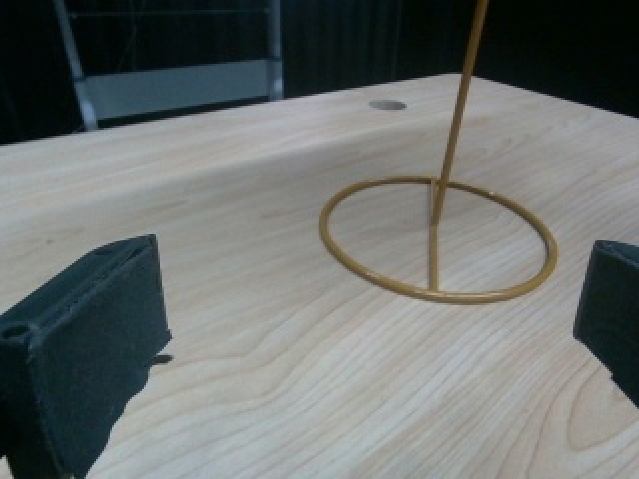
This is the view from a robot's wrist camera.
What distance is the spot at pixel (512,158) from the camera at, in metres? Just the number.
0.420

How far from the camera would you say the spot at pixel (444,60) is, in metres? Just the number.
1.512

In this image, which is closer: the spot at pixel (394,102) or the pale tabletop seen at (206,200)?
pale tabletop seen at (206,200)

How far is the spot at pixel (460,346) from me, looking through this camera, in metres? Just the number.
0.212

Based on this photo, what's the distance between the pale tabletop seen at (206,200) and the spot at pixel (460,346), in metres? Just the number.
0.214

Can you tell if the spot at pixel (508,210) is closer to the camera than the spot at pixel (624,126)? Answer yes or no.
Yes.

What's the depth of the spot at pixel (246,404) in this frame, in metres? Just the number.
0.183

